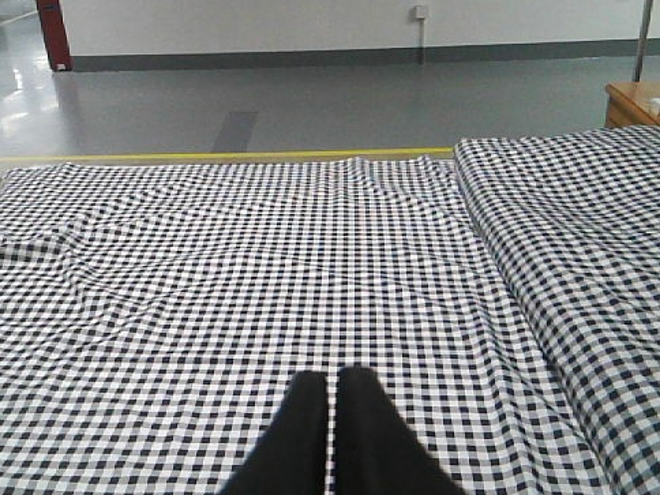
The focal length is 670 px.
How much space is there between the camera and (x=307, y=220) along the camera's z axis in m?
1.249

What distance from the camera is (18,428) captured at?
0.771 meters

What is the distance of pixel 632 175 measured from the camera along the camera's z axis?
3.907 feet

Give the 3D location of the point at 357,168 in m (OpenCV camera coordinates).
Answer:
(0.062, -0.174, 1.485)

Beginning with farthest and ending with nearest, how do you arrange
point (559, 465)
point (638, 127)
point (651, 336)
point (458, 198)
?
1. point (638, 127)
2. point (458, 198)
3. point (651, 336)
4. point (559, 465)

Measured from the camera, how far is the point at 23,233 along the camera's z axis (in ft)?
3.973

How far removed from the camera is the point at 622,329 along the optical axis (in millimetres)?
774

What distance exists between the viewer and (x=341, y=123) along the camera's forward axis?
355.4cm

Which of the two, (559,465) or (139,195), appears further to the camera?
(139,195)

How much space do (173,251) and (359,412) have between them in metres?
1.083

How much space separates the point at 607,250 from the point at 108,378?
2.278 feet

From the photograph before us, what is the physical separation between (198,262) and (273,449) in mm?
1045

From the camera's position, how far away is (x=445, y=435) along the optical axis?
0.733 meters

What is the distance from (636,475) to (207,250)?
74.7cm

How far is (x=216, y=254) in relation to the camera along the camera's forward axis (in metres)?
1.137

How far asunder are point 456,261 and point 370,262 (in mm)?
138

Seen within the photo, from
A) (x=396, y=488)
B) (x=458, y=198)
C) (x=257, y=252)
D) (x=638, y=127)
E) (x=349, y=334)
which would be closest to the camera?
(x=396, y=488)

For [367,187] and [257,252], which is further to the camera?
[367,187]

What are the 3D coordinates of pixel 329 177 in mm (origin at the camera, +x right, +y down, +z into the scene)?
(-1, -149, 1442)

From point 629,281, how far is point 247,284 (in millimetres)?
540

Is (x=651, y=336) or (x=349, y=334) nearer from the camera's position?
(x=651, y=336)

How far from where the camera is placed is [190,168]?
5.006ft

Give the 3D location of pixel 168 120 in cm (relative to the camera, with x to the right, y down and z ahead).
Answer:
(-88.4, -69.4, 370.2)
